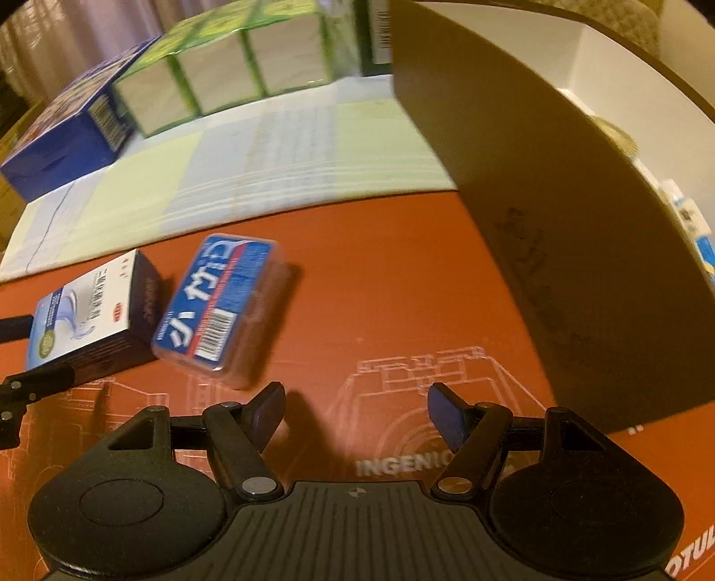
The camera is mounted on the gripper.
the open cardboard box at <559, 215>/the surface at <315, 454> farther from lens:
The surface at <315, 454>.
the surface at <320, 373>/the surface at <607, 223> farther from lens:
The surface at <320, 373>.
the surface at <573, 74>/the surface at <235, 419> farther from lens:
The surface at <573, 74>.
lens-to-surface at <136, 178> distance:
0.277 meters.
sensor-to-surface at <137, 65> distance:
0.241 meters.
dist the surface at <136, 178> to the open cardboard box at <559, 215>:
0.367 meters.
